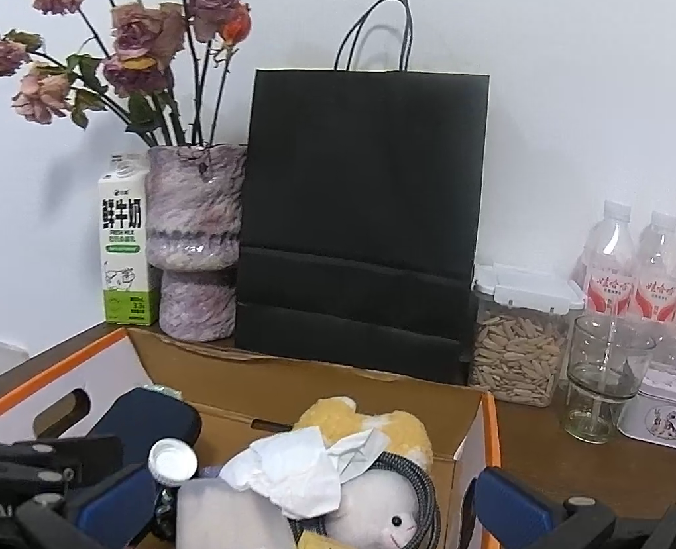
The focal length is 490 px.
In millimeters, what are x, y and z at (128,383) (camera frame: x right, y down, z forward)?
(-189, 95, 409)

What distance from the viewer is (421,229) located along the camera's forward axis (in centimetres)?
47.6

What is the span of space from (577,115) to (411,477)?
45.1 cm

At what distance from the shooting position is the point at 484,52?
521mm

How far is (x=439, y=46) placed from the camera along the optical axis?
535 millimetres

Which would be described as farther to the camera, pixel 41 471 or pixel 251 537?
pixel 251 537

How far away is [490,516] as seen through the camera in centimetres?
11.3

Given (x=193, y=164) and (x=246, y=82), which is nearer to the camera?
(x=193, y=164)

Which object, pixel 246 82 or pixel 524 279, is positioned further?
pixel 246 82

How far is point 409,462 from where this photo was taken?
0.929ft

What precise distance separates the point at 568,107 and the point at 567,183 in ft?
0.295

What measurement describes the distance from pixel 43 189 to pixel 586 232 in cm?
85.6

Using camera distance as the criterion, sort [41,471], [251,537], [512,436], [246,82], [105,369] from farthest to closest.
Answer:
[246,82] → [512,436] → [105,369] → [251,537] → [41,471]

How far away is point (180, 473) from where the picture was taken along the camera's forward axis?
0.267m

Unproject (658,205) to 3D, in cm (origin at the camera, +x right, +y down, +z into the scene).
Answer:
(37.8, -9.7, 49.3)

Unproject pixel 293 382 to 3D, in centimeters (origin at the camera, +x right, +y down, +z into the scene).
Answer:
(-3.7, 8.8, 39.6)

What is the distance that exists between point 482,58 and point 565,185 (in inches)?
6.90

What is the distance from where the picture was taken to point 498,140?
0.541 meters

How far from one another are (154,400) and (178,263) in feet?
0.849

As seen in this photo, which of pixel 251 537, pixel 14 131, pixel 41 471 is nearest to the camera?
pixel 41 471

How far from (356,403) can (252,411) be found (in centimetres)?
9.7

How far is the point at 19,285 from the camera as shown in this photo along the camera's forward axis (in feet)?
2.744

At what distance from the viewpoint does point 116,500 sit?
0.095 m
